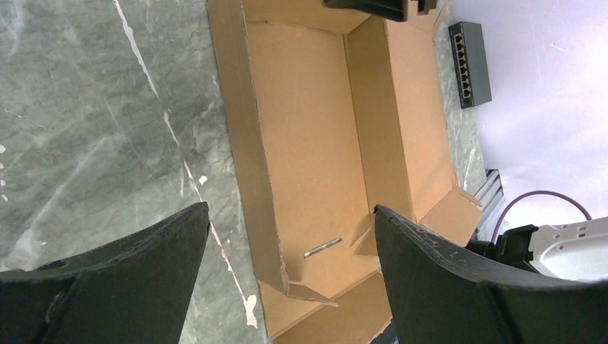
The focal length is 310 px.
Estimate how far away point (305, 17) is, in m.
0.327
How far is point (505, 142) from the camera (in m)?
0.684
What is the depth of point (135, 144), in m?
0.235
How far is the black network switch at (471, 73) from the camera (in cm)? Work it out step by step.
Real size ≈ 15.8 cm
Endpoints: (464, 21), (476, 105)
Size in pixels = √((476 − 464)² + (105 − 21)²) = 85 px
Depth = focal length × real size ÷ size in pixels = 310 × 15.8 ÷ 85 = 57.6 cm
